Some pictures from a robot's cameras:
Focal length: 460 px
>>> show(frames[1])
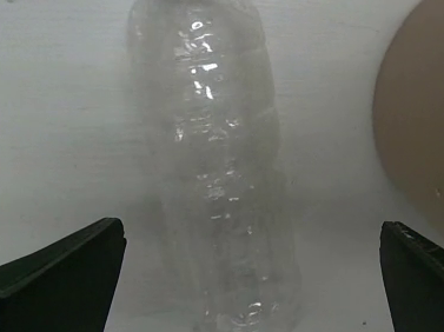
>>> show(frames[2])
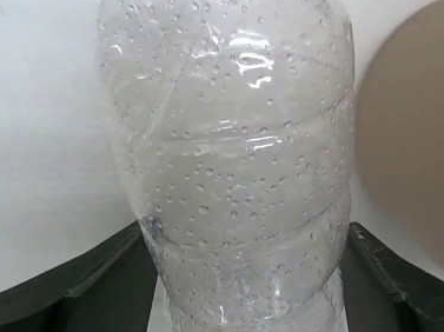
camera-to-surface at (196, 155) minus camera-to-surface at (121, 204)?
-0.155 m
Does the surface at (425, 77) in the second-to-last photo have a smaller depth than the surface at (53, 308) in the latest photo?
No
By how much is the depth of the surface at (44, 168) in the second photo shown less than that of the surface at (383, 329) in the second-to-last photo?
0.046 m
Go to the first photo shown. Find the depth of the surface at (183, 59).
0.198 m
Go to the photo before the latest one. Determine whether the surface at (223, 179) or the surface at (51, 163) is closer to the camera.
The surface at (223, 179)
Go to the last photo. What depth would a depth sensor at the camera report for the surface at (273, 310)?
0.135 m
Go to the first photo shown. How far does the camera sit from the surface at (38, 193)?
0.261 m
